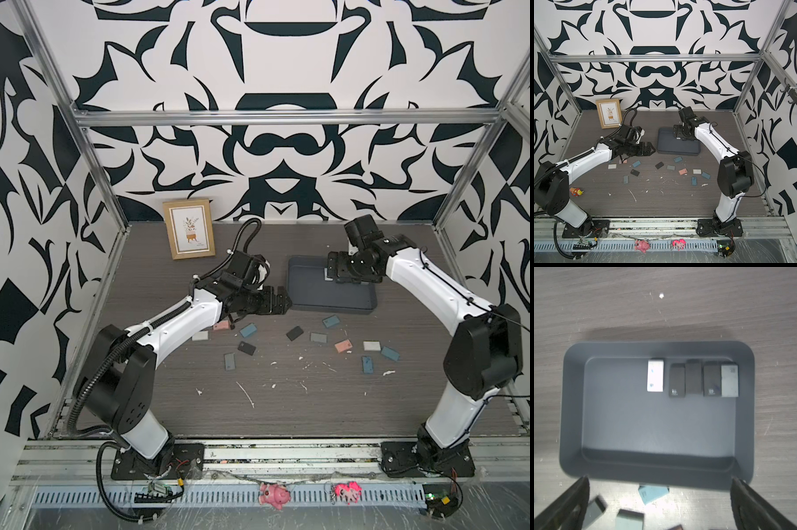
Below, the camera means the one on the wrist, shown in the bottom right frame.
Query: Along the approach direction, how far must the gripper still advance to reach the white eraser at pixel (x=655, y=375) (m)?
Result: The white eraser at pixel (x=655, y=375) is 0.162 metres ahead.
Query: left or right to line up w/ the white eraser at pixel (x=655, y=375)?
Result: Hmm, left.
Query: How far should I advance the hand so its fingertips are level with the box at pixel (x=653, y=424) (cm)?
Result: Close to 13.7 centimetres.
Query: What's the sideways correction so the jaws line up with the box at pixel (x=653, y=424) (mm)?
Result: 18 millimetres left, more or less.
